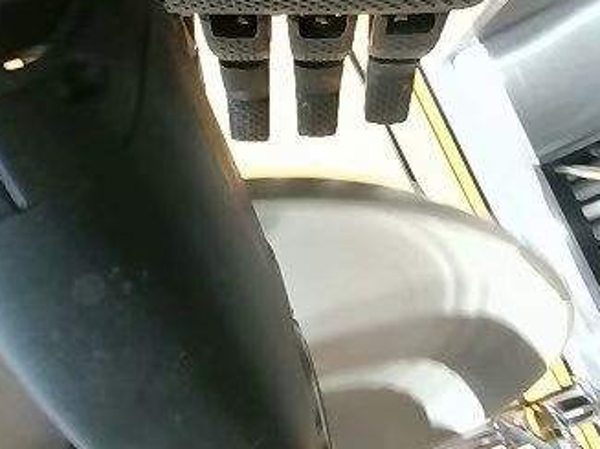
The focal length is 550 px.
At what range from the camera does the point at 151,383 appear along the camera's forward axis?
0.213 feet

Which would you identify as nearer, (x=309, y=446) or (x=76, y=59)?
(x=76, y=59)

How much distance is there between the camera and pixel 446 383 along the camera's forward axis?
0.763 feet

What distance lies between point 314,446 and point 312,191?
0.194 feet

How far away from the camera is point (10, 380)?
19.5 centimetres

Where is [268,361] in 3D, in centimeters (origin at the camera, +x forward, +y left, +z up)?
(7.3, 0.4, -1.8)

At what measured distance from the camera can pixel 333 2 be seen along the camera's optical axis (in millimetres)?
88

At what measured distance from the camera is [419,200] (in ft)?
0.462

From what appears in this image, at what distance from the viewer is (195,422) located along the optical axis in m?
0.070

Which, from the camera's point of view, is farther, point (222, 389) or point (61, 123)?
point (222, 389)

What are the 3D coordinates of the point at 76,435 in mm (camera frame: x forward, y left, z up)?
(68, 28, -27)

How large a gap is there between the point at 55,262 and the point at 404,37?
0.364 ft

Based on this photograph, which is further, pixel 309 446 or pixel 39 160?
pixel 309 446

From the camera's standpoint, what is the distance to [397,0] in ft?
0.275

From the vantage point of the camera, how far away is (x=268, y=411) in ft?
0.249

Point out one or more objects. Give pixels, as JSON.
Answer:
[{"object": "plate", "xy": [428, 292]}]

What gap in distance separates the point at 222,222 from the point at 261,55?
0.287 feet

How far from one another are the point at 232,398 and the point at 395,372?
0.168 meters
